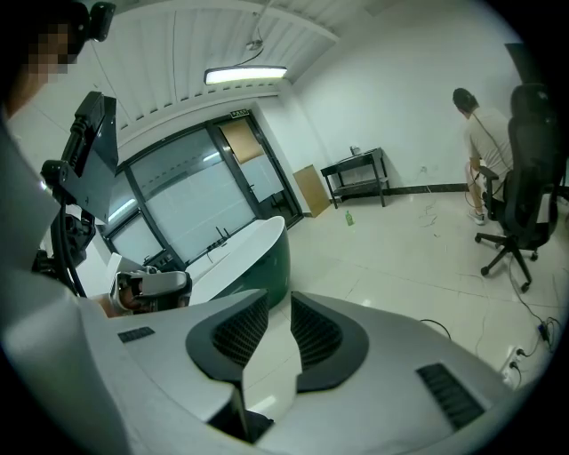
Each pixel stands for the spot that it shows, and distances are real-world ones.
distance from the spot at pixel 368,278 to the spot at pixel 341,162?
176.4 cm.

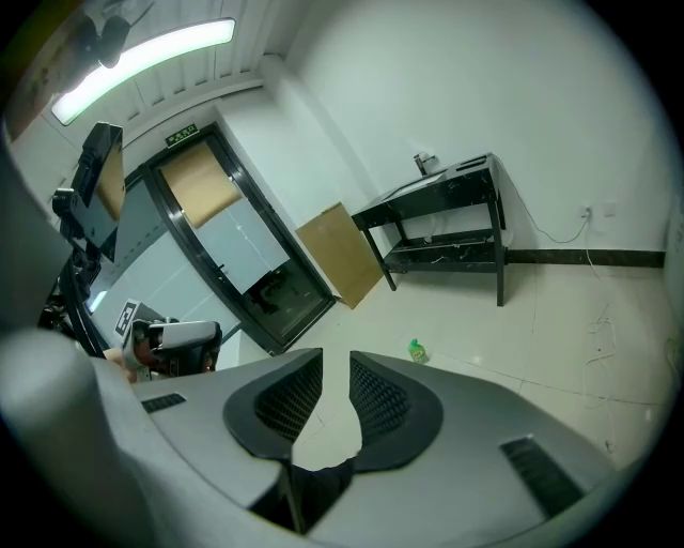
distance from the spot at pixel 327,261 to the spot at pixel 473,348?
131.6 cm.

